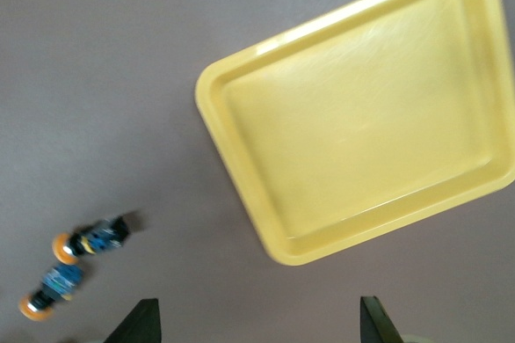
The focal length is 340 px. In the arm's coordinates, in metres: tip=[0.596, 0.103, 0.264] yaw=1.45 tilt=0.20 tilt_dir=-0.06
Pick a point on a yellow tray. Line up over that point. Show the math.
Yellow tray: pixel (369, 126)
Spot straight below the gripper: (269, 160)
Gap right in the picture: about 0.122 m
Gap up in the picture: about 0.042 m
Picture right, in the arm's axes = (cos(yaw), sin(yaw)) = (cos(1.45), sin(1.45)) = (0.121, 0.993)
Picture up, in the arm's axes = (-sin(yaw), cos(yaw)) = (-0.993, 0.121)
Move = gap right * picture right + gap up * picture up = 0.122 * (0.121, 0.993) + 0.042 * (-0.993, 0.121) = (-0.027, 0.126) m
Goal = tip + move = (0.596, 0.103) + (-0.027, 0.126) = (0.569, 0.229) m
Length of the move = sqrt((-0.027)^2 + 0.126^2) = 0.129 m
Lined up to begin with (within 0.02 m)? 0.129 >= 0.02, so no
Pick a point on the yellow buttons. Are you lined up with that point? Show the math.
Yellow buttons: pixel (89, 240)
Spot straight below the gripper: (269, 160)
Gap right in the picture: about -0.222 m
Gap up in the picture: about -0.089 m
Picture right, in the arm's axes = (cos(yaw), sin(yaw)) = (cos(1.45), sin(1.45)) = (0.121, 0.993)
Picture up, in the arm's axes = (-sin(yaw), cos(yaw)) = (-0.993, 0.121)
Move = gap right * picture right + gap up * picture up = -0.222 * (0.121, 0.993) + (-0.089) * (-0.993, 0.121) = (0.062, -0.231) m
Goal = tip + move = (0.596, 0.103) + (0.062, -0.231) = (0.658, -0.128) m
Length of the move = sqrt(0.062^2 + (-0.231)^2) = 0.239 m
Lined up (within 0.02 m)? 0.239 >= 0.02, so no
